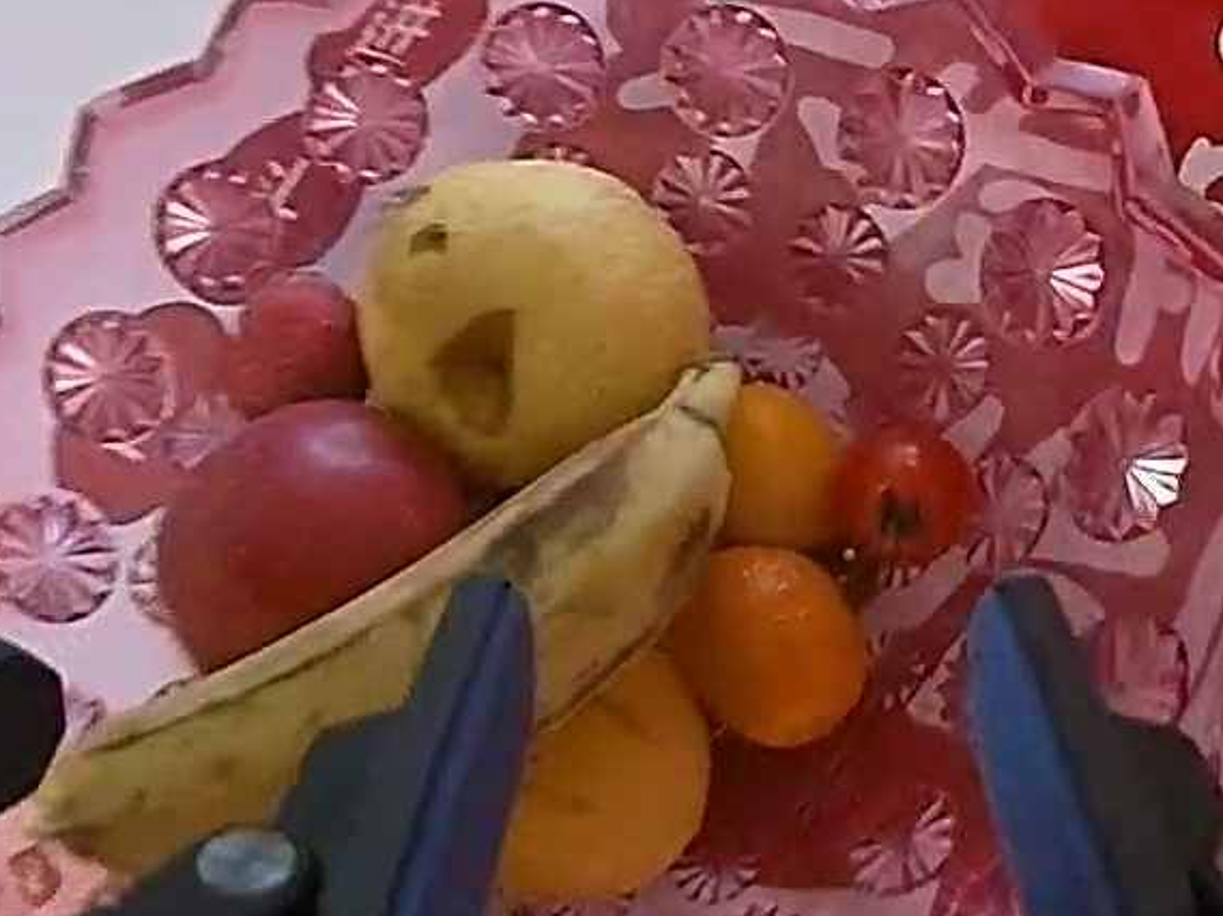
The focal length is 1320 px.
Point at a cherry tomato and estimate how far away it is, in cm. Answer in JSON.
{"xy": [905, 493], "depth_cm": 24.0}
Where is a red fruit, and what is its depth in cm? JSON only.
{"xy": [319, 502], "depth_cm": 22.2}
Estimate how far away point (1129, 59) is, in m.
0.33
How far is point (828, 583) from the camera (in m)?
0.24
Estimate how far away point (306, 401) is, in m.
0.26
